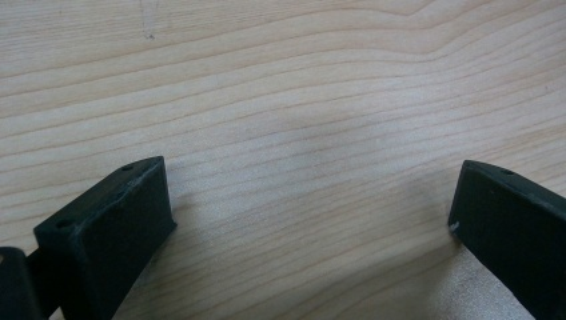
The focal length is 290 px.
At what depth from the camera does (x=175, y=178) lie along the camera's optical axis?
0.114 meters

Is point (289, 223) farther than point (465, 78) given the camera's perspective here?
No

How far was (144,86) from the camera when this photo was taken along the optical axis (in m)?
0.129

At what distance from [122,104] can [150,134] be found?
0.066 ft

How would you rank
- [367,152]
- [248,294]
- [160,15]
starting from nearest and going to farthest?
1. [248,294]
2. [367,152]
3. [160,15]

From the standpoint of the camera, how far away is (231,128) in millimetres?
122

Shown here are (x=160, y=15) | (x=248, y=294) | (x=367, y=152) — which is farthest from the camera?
(x=160, y=15)

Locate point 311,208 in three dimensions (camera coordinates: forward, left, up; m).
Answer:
(0.109, -0.011, -0.018)

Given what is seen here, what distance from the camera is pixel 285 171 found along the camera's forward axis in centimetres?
11.5

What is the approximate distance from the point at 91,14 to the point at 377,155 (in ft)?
0.501

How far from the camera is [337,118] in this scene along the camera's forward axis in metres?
0.124

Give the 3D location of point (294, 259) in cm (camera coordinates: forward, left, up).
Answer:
(10.1, -0.4, -3.5)

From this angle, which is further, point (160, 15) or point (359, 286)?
point (160, 15)

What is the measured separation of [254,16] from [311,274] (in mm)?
123

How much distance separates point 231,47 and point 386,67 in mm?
73

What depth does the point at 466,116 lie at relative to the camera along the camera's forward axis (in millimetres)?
125

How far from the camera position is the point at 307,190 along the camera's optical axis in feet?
0.368

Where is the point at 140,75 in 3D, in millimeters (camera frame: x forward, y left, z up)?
(131, 65, 39)

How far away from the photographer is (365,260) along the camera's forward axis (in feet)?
0.330

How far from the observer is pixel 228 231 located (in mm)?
106

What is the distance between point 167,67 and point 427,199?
4.92 inches

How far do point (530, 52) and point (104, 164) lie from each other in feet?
0.652

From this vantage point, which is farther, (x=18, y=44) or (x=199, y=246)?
(x=18, y=44)
